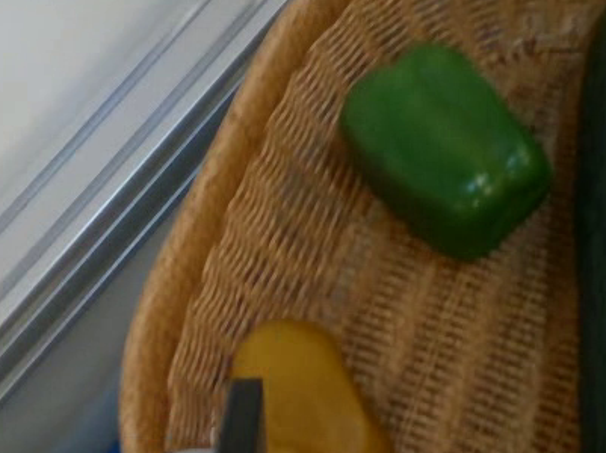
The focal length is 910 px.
Along the viewing direction, how far away is the green pepper seen at (x=445, y=148) (centimetres)? Leave out the unit.
Answer: 36.2
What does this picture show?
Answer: It's a close view looking down into a woven basket holding a shiny green pepper, a yellow-brown item and a dark green item at the right edge, with pale metal rails beside it.
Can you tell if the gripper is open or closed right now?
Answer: No, too little of the gripper is in view to tell whether it is open or closed.
Between the basket seen at (x=248, y=172) and the yellow-brown vegetable seen at (x=316, y=429), what's the distance (centimetres)? Leave out the unit.
Answer: 12.0
How far is the basket seen at (x=248, y=172) from me, looking through this camera (centimetres)? Leave out the unit.
Answer: 39.4
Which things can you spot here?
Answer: A woven basket, a green pepper, a yellow-brown vegetable-like item, a dark green object at the right edge, silvery rails and a blurry dark piece at the bottom.
